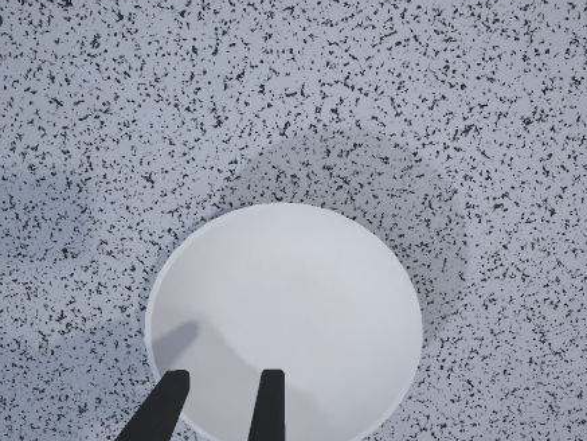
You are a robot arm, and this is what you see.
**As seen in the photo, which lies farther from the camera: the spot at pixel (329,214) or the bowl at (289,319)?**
bowl at (289,319)

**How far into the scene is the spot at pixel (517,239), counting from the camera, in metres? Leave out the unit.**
0.22

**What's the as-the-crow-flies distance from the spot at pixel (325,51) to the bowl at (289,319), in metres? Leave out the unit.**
0.13

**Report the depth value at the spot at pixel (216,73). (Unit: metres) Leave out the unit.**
0.21

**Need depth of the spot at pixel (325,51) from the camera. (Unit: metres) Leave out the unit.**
0.21

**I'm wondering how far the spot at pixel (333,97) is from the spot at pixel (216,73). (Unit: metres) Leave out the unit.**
0.06

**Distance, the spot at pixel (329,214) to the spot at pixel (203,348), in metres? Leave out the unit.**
0.10

